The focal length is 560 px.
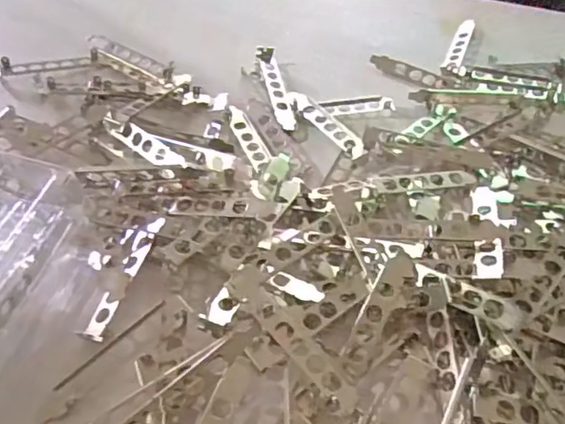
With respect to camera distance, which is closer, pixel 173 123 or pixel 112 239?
pixel 112 239

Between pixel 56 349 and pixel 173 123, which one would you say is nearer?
pixel 56 349

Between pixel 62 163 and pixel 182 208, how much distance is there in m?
0.141

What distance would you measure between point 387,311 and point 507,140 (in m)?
0.237

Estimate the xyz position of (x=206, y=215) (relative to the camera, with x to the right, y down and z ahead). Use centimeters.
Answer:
(-6.2, 0.3, 45.0)

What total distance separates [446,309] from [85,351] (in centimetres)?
26.0

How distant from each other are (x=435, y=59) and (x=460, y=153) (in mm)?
164

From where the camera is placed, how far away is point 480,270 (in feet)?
1.314

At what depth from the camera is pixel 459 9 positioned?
2.344ft

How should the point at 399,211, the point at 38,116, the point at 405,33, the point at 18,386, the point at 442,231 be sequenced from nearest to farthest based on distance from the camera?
the point at 18,386 → the point at 442,231 → the point at 399,211 → the point at 38,116 → the point at 405,33

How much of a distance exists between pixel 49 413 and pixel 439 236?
0.308 m

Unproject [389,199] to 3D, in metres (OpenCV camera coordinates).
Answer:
(0.095, -0.011, 0.492)

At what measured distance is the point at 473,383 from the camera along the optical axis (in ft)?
1.193

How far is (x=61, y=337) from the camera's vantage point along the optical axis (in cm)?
38.6

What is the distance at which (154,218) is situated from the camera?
1.506 ft

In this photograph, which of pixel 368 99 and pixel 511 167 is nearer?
pixel 511 167

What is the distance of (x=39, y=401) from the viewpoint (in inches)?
14.34

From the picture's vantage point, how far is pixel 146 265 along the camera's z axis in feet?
1.419

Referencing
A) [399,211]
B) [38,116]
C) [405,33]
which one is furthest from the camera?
[405,33]

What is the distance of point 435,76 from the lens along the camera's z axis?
2.016 ft

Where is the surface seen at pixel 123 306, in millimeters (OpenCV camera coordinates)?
(-119, 70, 415)

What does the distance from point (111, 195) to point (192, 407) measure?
19.9cm

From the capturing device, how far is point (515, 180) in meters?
0.498
